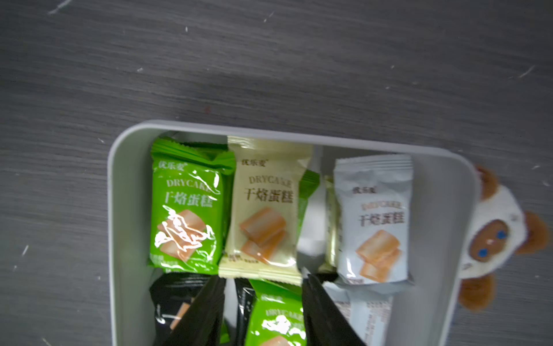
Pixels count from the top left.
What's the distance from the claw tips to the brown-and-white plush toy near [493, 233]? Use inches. approx. 5.9 inches
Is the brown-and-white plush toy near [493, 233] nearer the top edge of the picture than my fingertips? yes
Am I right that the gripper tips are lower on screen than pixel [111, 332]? no
